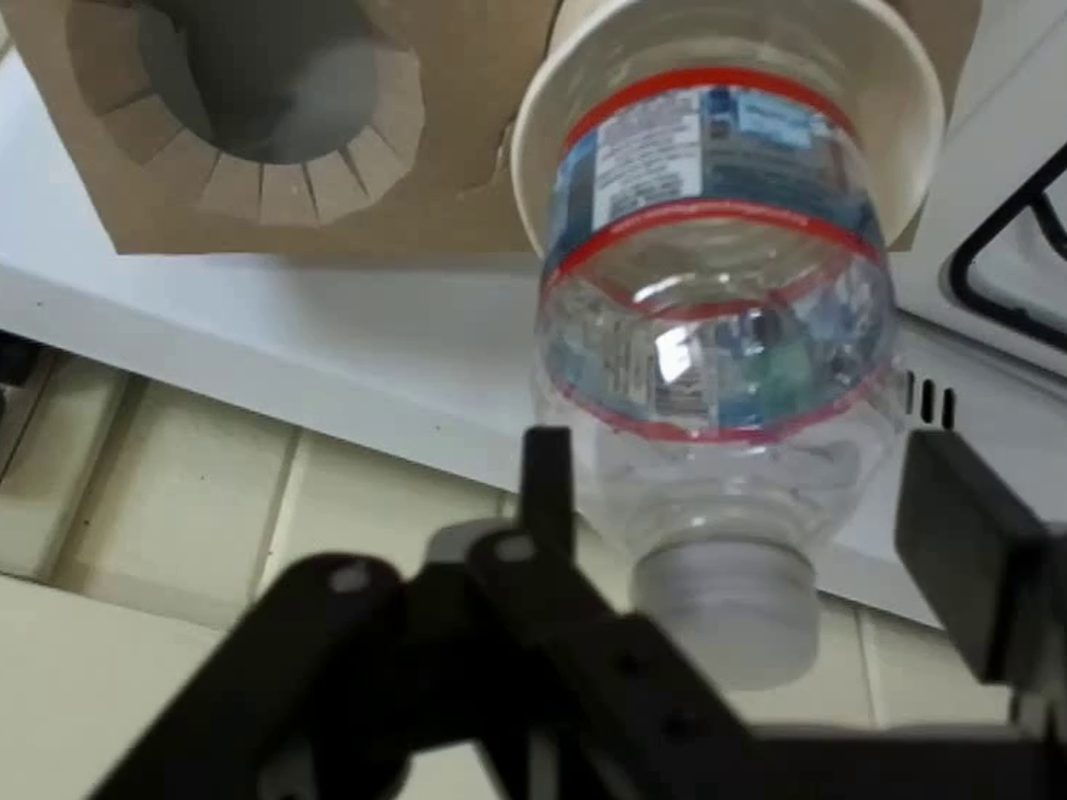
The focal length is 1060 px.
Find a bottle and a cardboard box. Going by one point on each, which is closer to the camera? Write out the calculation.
Bottle: pixel (715, 283), depth: about 17.0 cm
Cardboard box: pixel (280, 13), depth: about 24.7 cm
Compare the depths: 17.0 < 24.7
Closer: bottle
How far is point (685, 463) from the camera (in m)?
0.17
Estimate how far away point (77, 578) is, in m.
0.33
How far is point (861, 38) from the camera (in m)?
0.20
